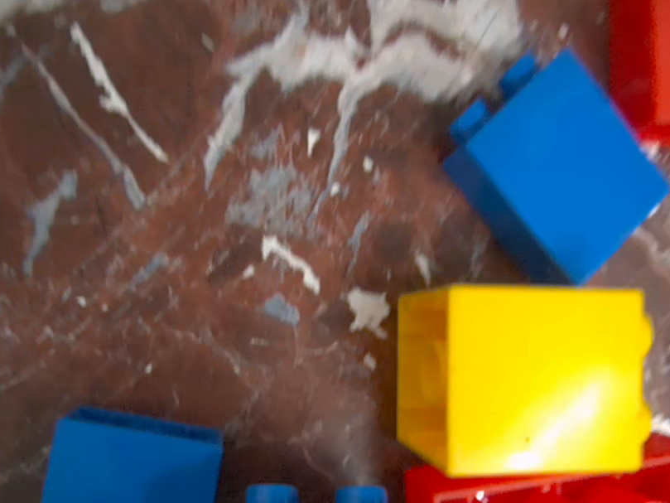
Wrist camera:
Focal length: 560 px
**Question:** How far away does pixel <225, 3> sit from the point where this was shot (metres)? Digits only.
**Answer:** 0.130

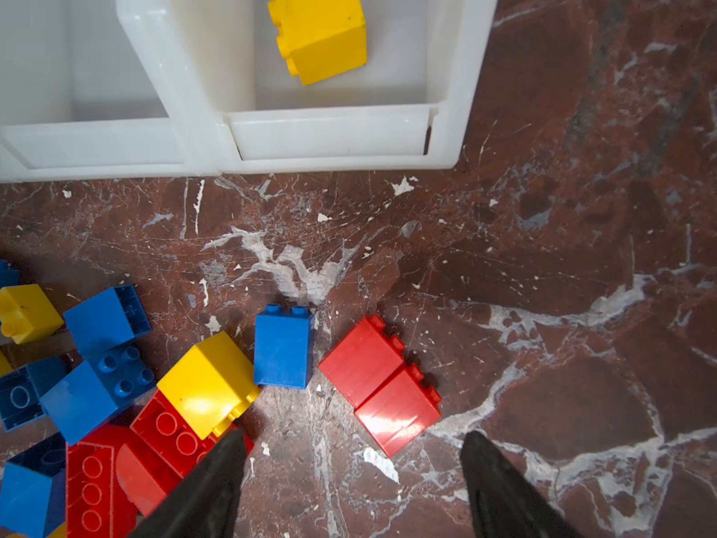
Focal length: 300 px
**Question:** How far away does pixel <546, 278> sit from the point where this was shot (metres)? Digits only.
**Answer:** 0.175

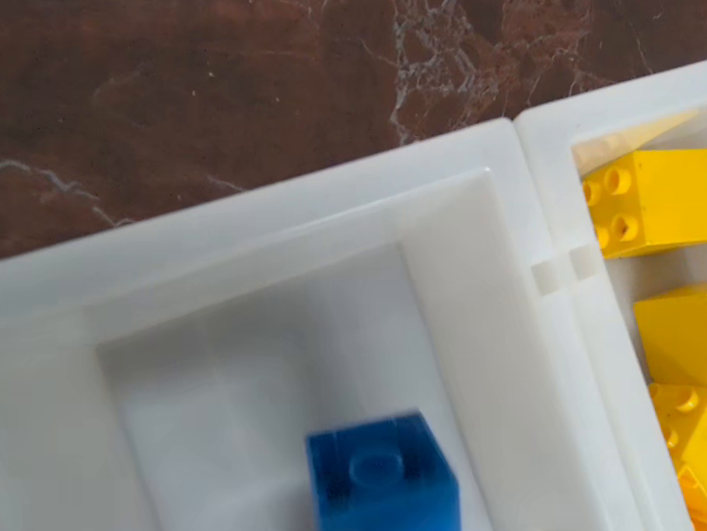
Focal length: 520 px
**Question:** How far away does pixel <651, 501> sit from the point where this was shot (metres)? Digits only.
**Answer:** 0.109

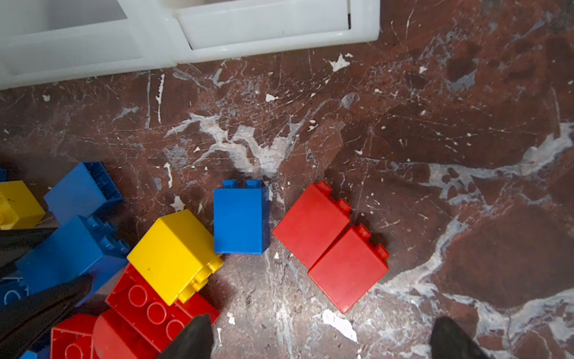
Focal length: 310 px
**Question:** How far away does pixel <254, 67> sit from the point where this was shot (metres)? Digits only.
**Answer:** 0.205

